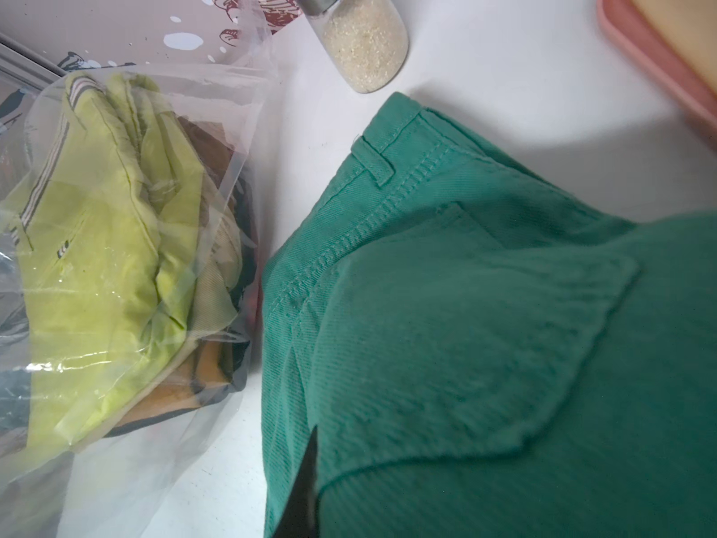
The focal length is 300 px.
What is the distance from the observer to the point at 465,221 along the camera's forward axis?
170mm

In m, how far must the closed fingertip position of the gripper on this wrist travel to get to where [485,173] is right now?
0.15

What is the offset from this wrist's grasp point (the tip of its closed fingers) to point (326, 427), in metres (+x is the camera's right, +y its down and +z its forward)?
(-0.004, -0.009, -0.012)

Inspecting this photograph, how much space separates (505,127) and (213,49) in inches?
18.67

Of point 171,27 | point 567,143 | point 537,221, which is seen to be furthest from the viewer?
point 171,27

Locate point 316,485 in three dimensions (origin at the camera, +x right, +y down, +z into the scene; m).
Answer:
(-0.010, 0.047, 0.070)

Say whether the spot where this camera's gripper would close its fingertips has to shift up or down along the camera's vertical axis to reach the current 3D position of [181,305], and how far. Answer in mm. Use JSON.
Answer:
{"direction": "up", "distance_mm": 26}

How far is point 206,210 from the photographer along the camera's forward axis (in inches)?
9.41

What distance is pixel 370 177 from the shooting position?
0.21 meters

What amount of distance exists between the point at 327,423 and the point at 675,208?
18.7 cm

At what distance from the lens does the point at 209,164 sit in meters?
0.27

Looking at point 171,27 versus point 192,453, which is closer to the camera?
point 192,453

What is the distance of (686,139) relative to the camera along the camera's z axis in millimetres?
156

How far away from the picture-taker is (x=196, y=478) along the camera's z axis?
296 millimetres

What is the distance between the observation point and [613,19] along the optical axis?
176 millimetres

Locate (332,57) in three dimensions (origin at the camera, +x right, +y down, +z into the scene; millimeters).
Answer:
(-23, -168, 253)

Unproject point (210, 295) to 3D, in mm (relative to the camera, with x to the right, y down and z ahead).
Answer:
(-112, 19, 222)

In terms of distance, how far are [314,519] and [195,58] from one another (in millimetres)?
607

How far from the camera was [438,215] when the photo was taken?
7.02 inches

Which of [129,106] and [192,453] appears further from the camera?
[192,453]

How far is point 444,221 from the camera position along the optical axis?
174 millimetres

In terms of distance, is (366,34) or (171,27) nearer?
(366,34)

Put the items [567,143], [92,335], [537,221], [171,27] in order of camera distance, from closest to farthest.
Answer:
1. [537,221]
2. [567,143]
3. [92,335]
4. [171,27]

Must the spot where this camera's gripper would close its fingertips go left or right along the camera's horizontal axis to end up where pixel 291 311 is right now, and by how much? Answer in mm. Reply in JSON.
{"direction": "left", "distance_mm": 42}

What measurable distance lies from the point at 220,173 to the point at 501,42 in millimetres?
242

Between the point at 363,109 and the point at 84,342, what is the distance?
0.29m

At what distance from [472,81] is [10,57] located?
0.72 metres
